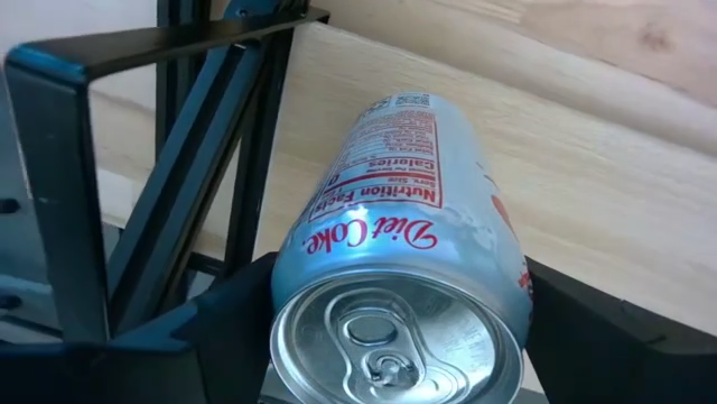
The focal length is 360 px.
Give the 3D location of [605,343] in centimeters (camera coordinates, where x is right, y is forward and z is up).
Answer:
(4.5, 6.7, -2.6)

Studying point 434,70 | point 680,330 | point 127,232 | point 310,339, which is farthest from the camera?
point 434,70

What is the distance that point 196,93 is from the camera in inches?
5.79

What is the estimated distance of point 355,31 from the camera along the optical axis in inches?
8.12

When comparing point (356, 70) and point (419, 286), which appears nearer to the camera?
point (419, 286)

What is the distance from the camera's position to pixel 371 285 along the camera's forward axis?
8.4 cm

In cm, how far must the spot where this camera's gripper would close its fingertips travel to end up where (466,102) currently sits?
10.3

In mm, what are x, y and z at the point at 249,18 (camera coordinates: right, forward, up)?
(-42, 135, 70)

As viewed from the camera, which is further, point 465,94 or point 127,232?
point 465,94

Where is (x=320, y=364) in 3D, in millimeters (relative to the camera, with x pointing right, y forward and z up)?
(-10, 90, -39)

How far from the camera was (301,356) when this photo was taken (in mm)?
88

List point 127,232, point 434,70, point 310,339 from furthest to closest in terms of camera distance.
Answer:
point 434,70 → point 127,232 → point 310,339

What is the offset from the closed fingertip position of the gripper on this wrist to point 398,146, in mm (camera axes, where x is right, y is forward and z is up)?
(1, 1, 37)

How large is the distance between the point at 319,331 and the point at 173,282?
0.085 m

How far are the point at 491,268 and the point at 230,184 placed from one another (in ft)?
0.734

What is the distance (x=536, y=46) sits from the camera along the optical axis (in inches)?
7.80

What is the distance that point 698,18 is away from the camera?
0.183 metres

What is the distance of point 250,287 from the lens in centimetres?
7.9

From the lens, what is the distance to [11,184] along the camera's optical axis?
29.1 cm

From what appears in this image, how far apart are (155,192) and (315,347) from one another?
0.092 m

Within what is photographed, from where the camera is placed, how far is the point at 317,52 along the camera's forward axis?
171 mm

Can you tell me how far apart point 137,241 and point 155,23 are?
154mm

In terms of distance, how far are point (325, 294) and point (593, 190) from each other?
6.74 inches

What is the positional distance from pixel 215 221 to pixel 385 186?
0.750 ft

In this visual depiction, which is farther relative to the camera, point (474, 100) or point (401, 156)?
point (474, 100)

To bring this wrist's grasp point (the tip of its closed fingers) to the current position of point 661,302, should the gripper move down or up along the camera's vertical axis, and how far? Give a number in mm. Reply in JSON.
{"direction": "down", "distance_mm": 40}

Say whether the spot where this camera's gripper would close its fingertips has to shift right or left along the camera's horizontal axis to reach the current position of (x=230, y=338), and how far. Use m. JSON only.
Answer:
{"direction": "left", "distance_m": 0.035}
